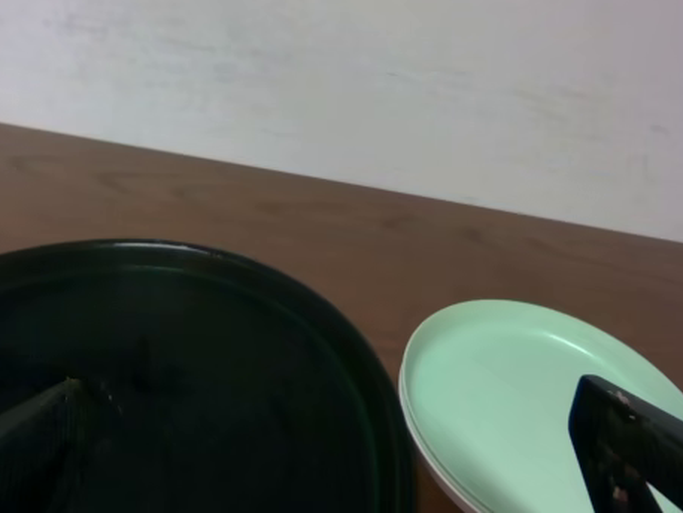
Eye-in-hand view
Operator: How far must the jaws travel forward to reach the level of the tray at <148, 319>? No need to be exact. Say it as you would aloud.
Robot: Twenty-three centimetres.
Operator: Forward gap along the gripper's axis between gripper tips and the top plate at <522, 379>? No need to be exact. Say it as you would aloud.
Robot: Nineteen centimetres.
Operator: For the next grasp on the tray at <148, 319>, shift left or shift right?
Robot: Left.
Operator: For alignment with the top plate at <522, 379>, would you move the gripper left or right?
Robot: Right.
